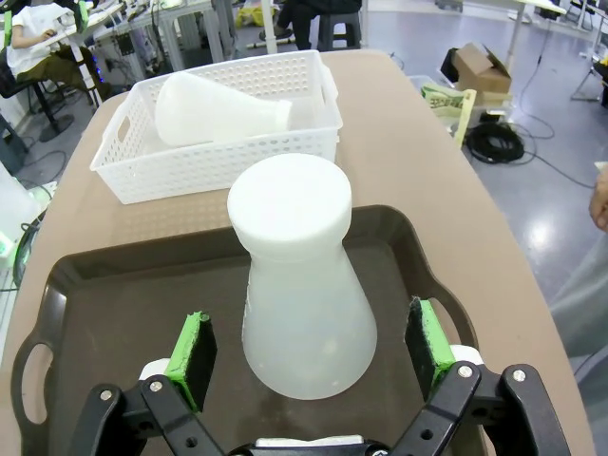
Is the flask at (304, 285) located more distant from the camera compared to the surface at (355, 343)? no
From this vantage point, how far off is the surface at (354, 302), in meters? 0.188
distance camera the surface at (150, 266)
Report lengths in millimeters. 329
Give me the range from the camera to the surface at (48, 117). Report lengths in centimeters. 221.7
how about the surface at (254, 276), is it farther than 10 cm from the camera yes
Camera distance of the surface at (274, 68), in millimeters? 466
